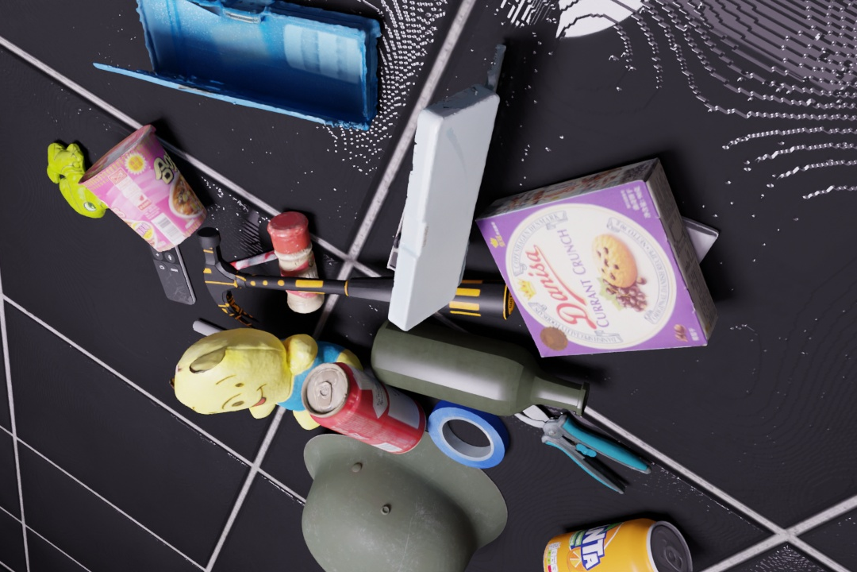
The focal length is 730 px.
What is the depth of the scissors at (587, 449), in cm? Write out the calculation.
Edge pixels: (531, 406), (646, 474)
True span parallel to the image plane ≈ 13.6 cm
Apparent span = √((646 − 531)² + (474 − 406)²) = 134 px
Distance from the camera = focal length × true span / apparent span = 730 × 13.6 / 134 = 74.1 cm
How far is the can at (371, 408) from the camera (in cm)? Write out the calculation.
Edge pixels: (303, 381), (422, 435)
True span parallel to the image plane ≈ 13.9 cm
Apparent span = √((422 − 303)² + (435 − 381)²) = 131 px
Distance from the camera = focal length × true span / apparent span = 730 × 13.9 / 131 = 77.5 cm
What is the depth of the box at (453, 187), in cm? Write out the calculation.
Edge pixels: (498, 44), (442, 308)
True span parallel to the image plane ≈ 20.7 cm
Apparent span = √((498 − 442)² + (308 − 44)²) = 270 px
Distance from the camera = focal length × true span / apparent span = 730 × 20.7 / 270 = 56.0 cm
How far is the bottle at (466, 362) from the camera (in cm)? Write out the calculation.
Edge pixels: (371, 347), (586, 401)
True span parallel to the image plane ≈ 21.7 cm
Apparent span = √((586 − 371)² + (401 − 347)²) = 222 px
Distance from the camera = focal length × true span / apparent span = 730 × 21.7 / 222 = 71.4 cm
